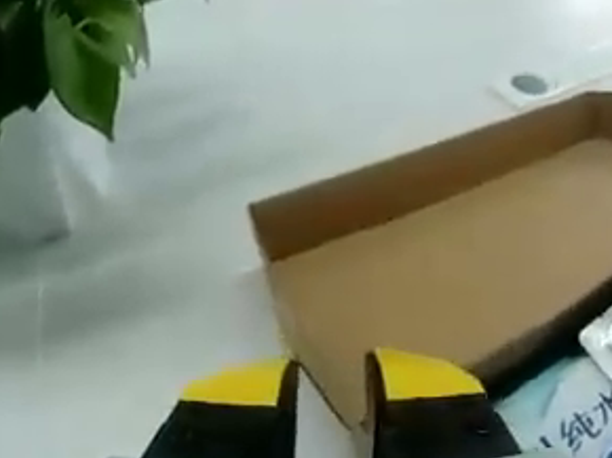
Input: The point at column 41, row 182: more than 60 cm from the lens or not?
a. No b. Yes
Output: a. No
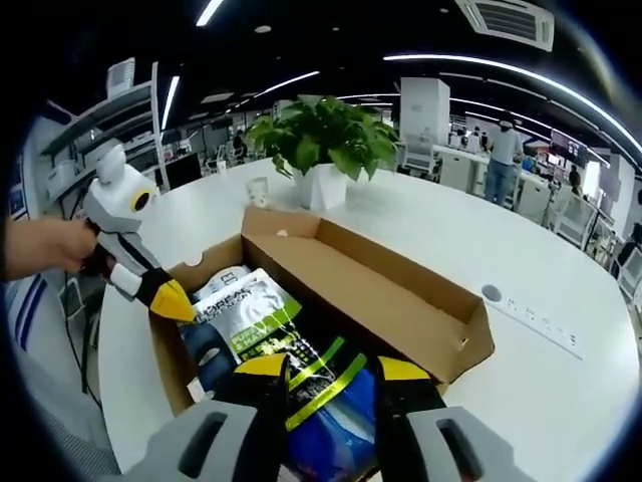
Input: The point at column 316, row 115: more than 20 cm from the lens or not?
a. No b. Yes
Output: b. Yes
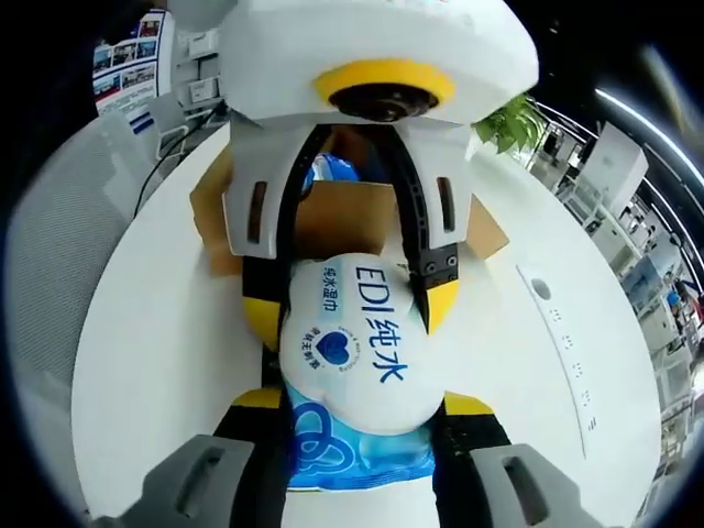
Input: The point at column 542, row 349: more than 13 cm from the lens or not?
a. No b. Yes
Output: b. Yes
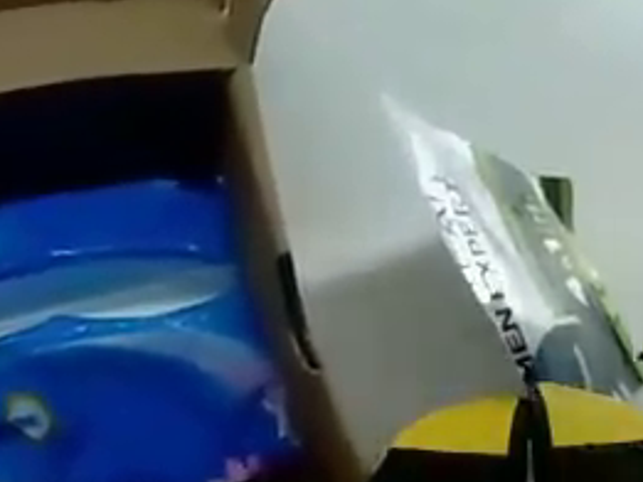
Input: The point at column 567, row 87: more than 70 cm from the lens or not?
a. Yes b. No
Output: b. No
